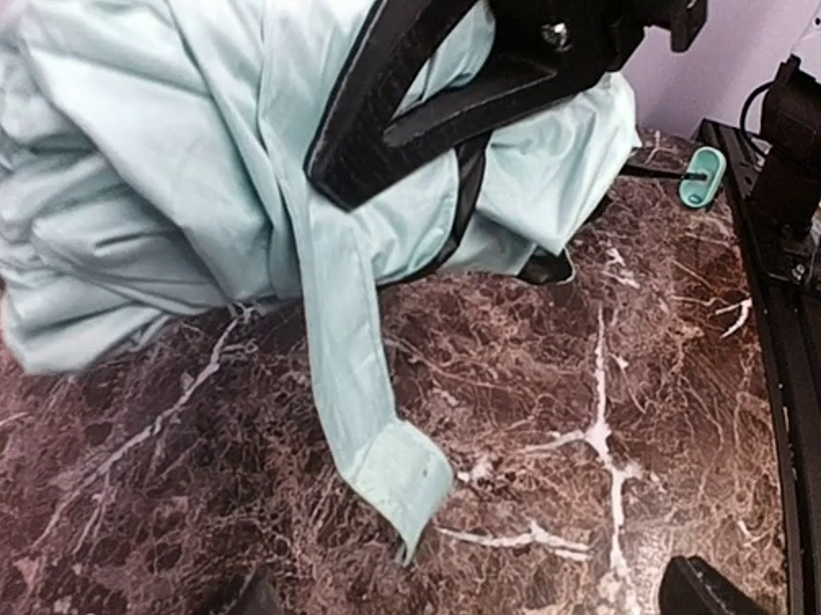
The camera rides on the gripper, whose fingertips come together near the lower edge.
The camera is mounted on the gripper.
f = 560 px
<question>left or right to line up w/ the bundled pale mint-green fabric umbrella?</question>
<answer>Left.</answer>
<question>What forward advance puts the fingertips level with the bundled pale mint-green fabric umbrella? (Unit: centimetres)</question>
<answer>1.2 centimeters.</answer>
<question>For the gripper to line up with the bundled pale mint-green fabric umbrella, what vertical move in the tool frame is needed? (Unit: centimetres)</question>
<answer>8.7 centimeters up.</answer>
